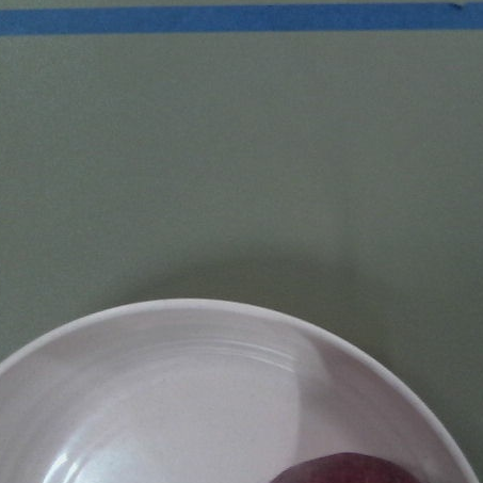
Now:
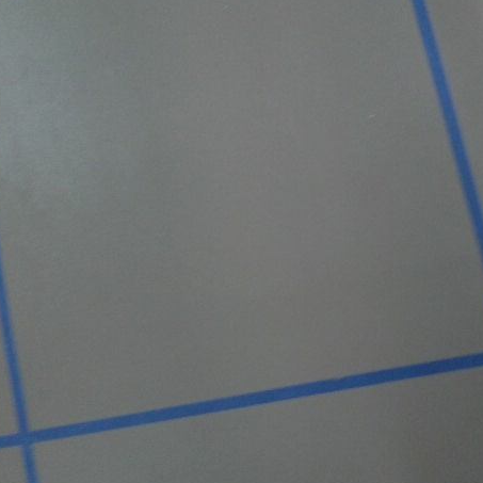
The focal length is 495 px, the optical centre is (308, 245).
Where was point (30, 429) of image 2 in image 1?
out of view
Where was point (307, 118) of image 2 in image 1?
out of view
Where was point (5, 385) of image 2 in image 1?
out of view
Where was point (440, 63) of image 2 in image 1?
out of view
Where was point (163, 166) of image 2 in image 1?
out of view
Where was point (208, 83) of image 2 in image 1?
out of view
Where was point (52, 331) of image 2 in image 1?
out of view
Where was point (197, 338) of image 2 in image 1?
out of view
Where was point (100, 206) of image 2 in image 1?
out of view
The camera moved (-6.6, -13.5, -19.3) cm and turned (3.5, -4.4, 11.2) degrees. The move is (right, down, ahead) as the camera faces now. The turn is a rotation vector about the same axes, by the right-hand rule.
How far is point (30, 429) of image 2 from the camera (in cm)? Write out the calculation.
In image 1: out of view, so can't triangulate
Depth ≈ 41.4 cm
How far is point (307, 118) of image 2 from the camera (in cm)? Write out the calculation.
In image 1: out of view, so can't triangulate
Depth ≈ 39.4 cm
